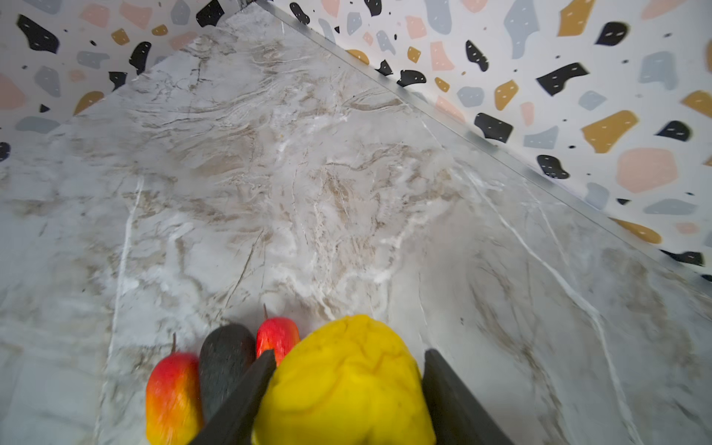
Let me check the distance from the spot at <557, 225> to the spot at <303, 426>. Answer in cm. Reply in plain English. Straight-line distance, the spot at <557, 225> to the spot at <303, 426>: 39.2 centimetres.
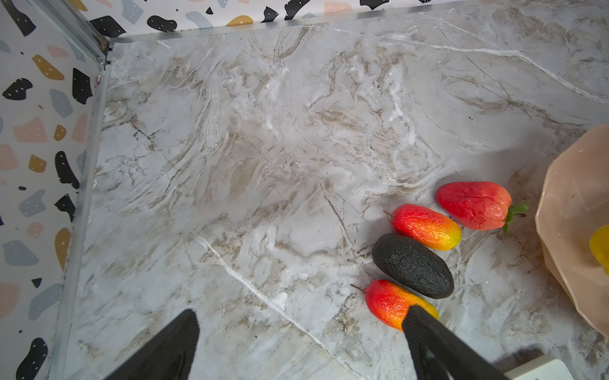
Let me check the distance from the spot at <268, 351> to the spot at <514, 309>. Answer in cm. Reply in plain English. Straight-line distance, the spot at <268, 351> to the spot at <514, 309>: 29.6 centimetres.
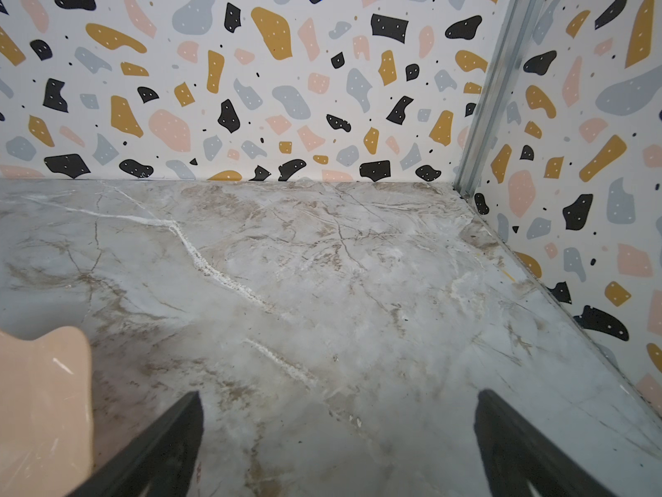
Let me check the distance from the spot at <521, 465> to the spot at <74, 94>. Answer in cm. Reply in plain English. Straight-line distance, the spot at <521, 465> to the spot at <74, 94>: 58.5 centimetres.
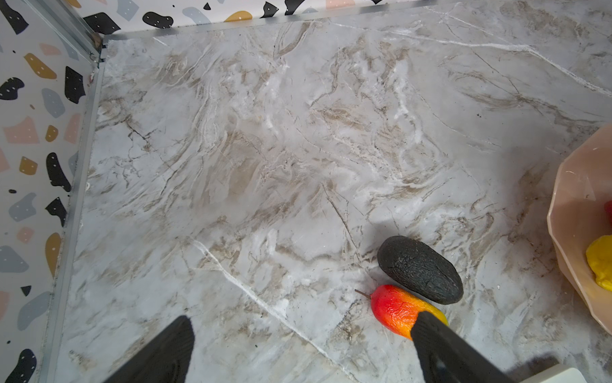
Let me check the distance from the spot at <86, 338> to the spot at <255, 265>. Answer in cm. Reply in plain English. Straight-line distance, the spot at <86, 338> to the spot at <255, 265>: 20.4 centimetres.
